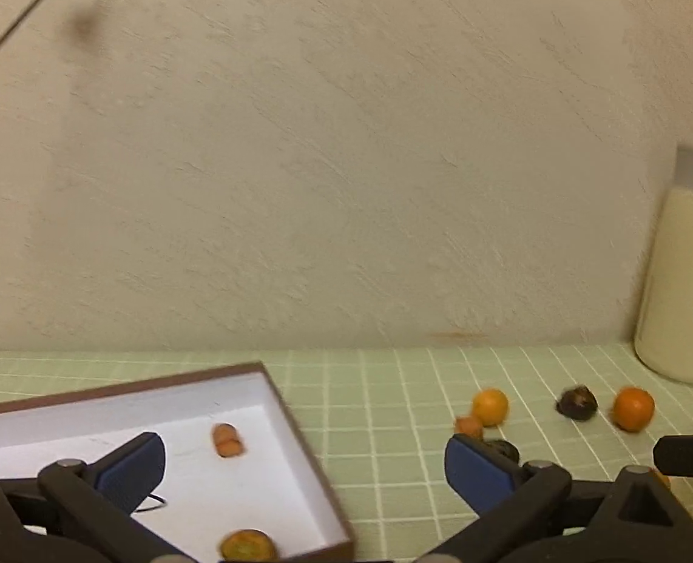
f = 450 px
1. Does the point at [197, 170] fall at a range of less than 1 m from the camera?
yes
2. closer to camera: the point at [337, 254] or the point at [414, 502]?
the point at [414, 502]
3. Is the point at [31, 399] less than 0.72 m out from the lens?
yes
4. Find the depth of the point at [626, 403].
0.340 m
5. What's the distance from my viewpoint to the point at [387, 149]?
0.460 m
6. For this image, determine the depth of the point at [23, 468].
0.281 m
